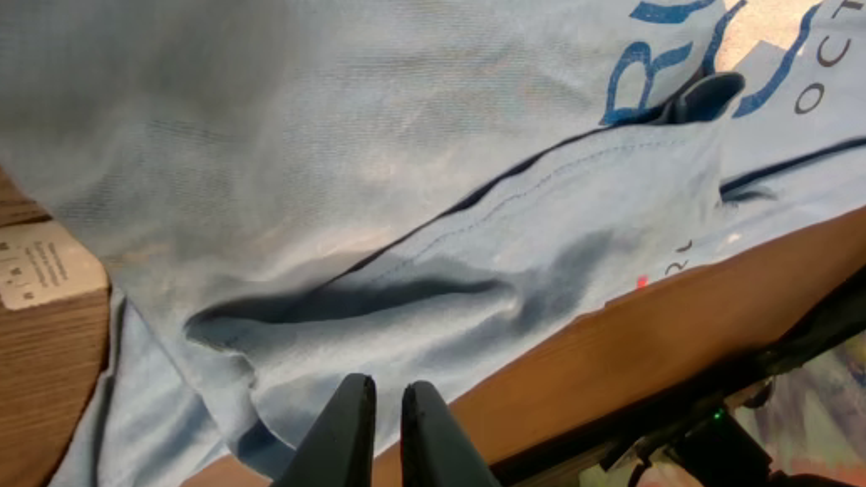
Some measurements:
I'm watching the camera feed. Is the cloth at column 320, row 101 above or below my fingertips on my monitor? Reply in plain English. In the image, the cloth at column 320, row 101 is above the fingertips.
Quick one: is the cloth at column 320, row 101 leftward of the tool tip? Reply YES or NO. YES
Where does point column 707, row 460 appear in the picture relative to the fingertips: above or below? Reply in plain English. Point column 707, row 460 appears below the fingertips in the picture.
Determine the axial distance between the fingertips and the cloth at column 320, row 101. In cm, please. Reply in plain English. To be level with the cloth at column 320, row 101, the gripper must still advance 6.0 centimetres.
